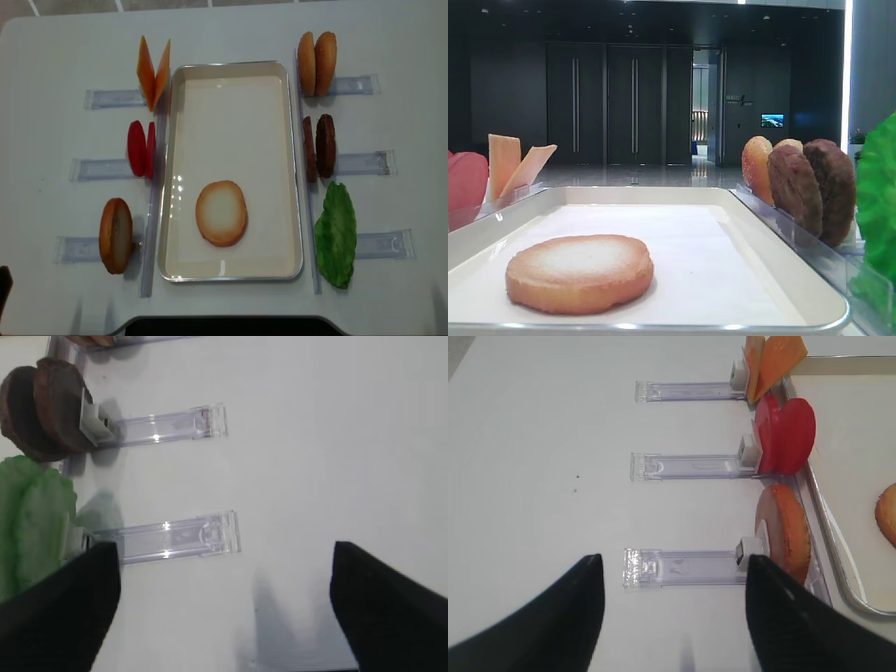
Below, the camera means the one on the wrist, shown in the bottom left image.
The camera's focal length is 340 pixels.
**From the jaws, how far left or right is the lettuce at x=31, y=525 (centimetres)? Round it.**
13 cm left

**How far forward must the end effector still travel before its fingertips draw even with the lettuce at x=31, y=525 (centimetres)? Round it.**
10 cm

